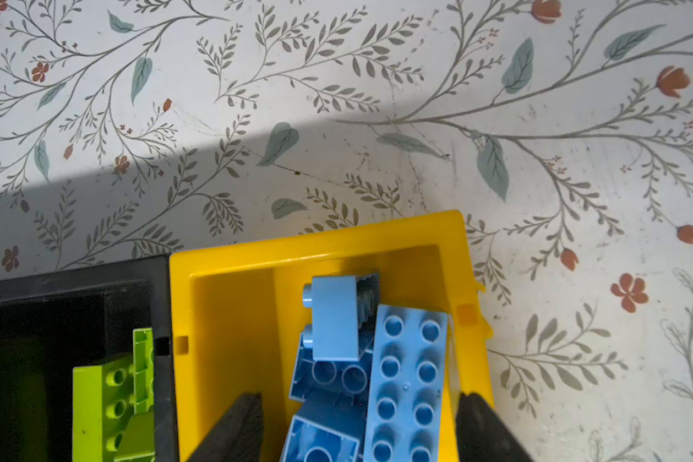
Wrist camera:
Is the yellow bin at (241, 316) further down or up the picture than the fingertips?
The yellow bin at (241, 316) is further up in the picture.
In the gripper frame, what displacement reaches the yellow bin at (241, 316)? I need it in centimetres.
The hand-frame displacement from the fingertips to the yellow bin at (241, 316) is 6.1 cm to the left, 4.0 cm down and 7.7 cm forward.
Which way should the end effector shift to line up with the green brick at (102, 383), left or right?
Confirmed: left.
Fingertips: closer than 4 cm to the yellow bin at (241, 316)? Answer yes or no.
no
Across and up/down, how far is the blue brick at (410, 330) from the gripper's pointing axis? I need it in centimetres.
To line the gripper up with the blue brick at (410, 330) in its own frame, it should move 2.0 cm to the right and 3.4 cm down.
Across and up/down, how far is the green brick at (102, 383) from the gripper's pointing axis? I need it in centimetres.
Aligning the claw with the green brick at (102, 383) in the gripper's frame takes 14.5 cm to the left and 8.5 cm down.
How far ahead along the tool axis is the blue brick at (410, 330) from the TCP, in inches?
2.5 in forward.
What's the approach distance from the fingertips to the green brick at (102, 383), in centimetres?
7.7 cm more.
